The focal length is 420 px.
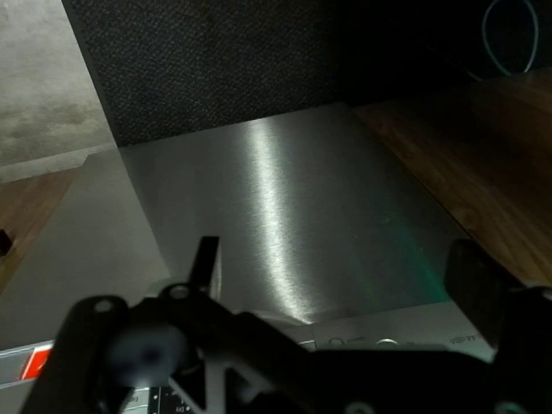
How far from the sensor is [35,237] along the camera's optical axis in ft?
2.270

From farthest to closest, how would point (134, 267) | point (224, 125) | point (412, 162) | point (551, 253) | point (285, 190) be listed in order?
point (224, 125), point (412, 162), point (285, 190), point (134, 267), point (551, 253)

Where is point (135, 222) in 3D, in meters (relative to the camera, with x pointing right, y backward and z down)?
(-0.216, -0.640, 0.024)

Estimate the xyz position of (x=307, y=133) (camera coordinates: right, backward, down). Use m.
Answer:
(0.061, -0.836, -0.146)

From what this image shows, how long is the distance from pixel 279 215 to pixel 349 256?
133mm

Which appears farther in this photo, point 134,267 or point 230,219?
point 230,219

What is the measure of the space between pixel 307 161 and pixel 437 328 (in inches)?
15.80

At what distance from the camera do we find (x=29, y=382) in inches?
15.51

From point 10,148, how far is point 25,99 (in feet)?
0.447

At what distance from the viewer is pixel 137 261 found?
0.550m

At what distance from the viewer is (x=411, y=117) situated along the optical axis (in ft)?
2.832

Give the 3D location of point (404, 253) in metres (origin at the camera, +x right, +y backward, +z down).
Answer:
(0.145, -0.487, 0.053)

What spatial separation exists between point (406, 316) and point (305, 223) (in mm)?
207

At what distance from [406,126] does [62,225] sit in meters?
0.644

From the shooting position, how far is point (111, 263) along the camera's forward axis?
55.7 centimetres

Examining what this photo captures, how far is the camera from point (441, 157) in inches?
27.42

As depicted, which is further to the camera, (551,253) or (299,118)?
(299,118)

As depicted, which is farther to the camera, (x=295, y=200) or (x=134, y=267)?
(x=295, y=200)

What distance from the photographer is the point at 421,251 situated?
0.486m

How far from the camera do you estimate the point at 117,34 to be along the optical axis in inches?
35.26

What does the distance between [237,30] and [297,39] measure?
0.136 metres

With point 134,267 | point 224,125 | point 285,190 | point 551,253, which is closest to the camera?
point 551,253

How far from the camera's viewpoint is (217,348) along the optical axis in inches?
3.54
